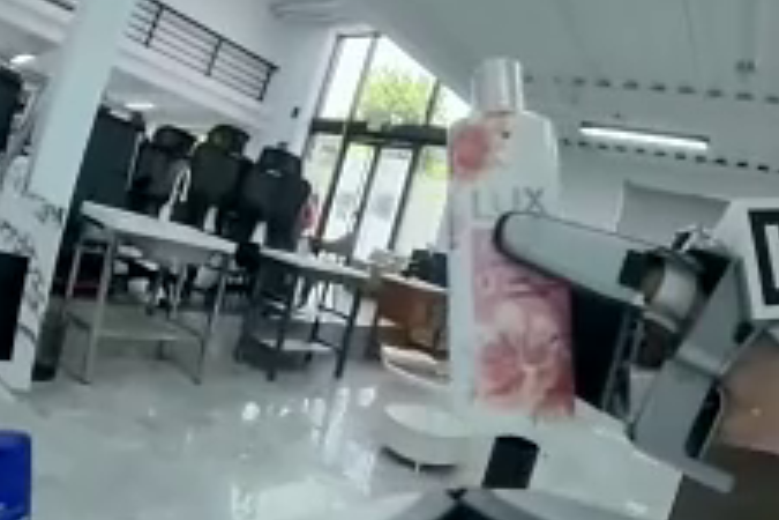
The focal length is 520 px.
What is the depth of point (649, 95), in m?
4.18
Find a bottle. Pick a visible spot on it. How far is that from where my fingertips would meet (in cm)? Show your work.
Where the fingertips would meet: pixel (469, 481), depth ~ 11.0 cm
Bottle: pixel (507, 313), depth ~ 27.6 cm
Ahead = object depth - fingertip depth = 27.6 - 11.0 = 16.6 cm
Right of the fingertips ~ 3.1 cm
Down from the fingertips ~ -1.4 cm
Straight-line distance = sqrt(ahead**2 + right**2 + down**2) = sqrt(16.6**2 + 3.1**2 + (-1.4)**2) = 16.9 cm
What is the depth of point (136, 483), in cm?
155.6
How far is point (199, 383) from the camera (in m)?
2.66
